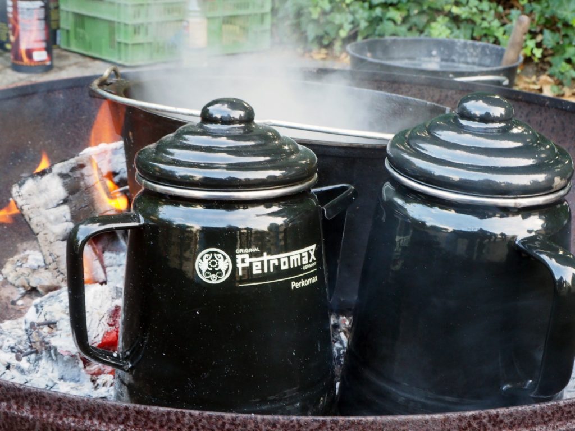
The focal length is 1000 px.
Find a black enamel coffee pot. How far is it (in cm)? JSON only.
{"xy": [222, 271], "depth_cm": 66.3}
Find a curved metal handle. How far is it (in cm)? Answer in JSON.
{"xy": [197, 112], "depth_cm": 83.9}
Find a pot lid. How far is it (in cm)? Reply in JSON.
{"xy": [226, 154], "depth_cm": 66.5}
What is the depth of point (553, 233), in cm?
68.3
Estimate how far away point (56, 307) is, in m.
0.947
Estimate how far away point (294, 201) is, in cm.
68.4
